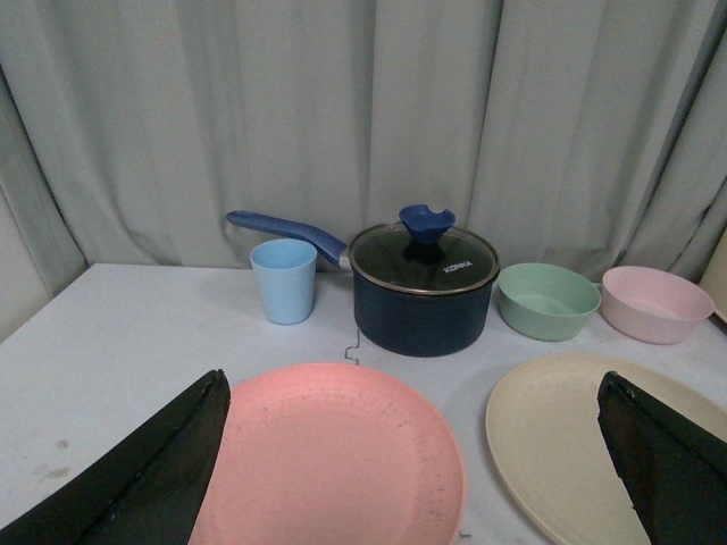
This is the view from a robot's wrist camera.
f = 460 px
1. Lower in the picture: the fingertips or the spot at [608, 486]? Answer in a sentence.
The spot at [608, 486] is lower in the picture.
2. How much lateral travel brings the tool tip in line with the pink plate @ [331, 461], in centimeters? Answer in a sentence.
The side-to-side move that centers the gripper on the pink plate @ [331, 461] is 3.6 cm left.
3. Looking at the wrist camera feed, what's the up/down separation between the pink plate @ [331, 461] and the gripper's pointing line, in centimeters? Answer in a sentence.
The up/down move of the end effector in its own frame that lines it up with the pink plate @ [331, 461] is 25.4 cm down.
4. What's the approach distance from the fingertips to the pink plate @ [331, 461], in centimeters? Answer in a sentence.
Measured along the approach axis, the fingertips are short of the pink plate @ [331, 461] by 17.6 cm.
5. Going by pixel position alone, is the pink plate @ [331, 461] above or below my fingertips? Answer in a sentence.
The pink plate @ [331, 461] appears below the fingertips in the image.
